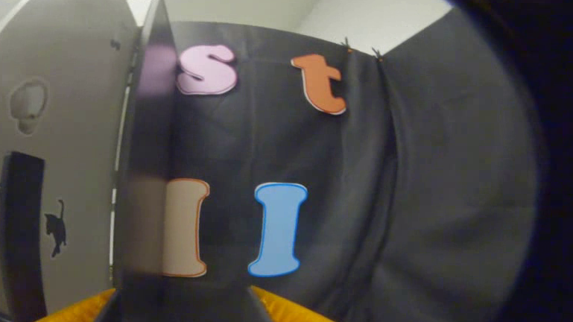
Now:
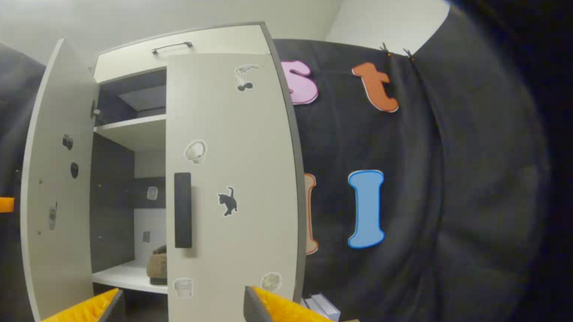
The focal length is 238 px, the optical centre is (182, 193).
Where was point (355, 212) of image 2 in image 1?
[260, 232]
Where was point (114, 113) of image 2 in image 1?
out of view
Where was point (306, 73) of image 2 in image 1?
[228, 59]
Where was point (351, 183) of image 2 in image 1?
[258, 197]
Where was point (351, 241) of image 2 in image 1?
[252, 267]
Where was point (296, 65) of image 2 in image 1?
[217, 50]
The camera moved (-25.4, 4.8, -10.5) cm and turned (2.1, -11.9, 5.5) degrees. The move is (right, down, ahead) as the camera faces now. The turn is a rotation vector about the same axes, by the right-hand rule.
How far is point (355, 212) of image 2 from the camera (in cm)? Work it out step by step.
Match in image 1: (260, 232)
Lens distortion: too large to triangulate
Depth by eye ≈ 69.6 cm
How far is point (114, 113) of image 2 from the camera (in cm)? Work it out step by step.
Match in image 1: out of view, so can't triangulate
Depth by eye ≈ 69.3 cm
